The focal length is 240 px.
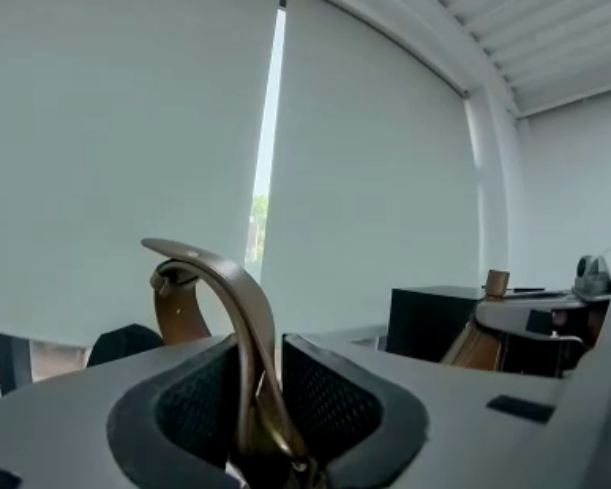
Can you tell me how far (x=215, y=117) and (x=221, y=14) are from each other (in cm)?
50.5

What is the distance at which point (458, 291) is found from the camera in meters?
0.69

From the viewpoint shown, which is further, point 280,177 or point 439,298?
point 280,177

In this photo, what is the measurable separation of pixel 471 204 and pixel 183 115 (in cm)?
188.3

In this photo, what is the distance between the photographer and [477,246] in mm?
1654

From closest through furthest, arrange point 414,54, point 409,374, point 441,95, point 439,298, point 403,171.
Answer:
point 409,374
point 439,298
point 403,171
point 414,54
point 441,95

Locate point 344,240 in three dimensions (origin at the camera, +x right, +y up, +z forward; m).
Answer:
(0.156, 0.015, 0.950)

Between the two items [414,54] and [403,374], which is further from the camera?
[414,54]

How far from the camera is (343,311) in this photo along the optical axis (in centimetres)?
95.1

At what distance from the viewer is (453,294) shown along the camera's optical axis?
2.056 ft

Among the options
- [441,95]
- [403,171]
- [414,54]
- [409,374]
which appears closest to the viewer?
[409,374]

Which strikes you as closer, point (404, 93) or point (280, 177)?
point (280, 177)

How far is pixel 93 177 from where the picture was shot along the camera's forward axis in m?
0.50

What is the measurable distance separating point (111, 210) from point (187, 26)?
2.467ft

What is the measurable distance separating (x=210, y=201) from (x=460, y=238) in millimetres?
1539

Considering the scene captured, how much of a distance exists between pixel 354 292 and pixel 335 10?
4.857 ft

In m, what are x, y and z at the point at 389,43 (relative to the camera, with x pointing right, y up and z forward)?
(0.587, 1.240, 1.194)

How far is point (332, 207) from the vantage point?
0.92 meters

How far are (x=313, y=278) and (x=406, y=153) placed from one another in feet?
2.76

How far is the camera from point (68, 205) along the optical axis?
46.6 centimetres

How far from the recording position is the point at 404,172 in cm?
116.9

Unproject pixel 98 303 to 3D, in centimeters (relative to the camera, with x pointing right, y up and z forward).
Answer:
(-58.5, -19.2, 52.8)

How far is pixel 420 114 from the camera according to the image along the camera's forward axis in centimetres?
129.5
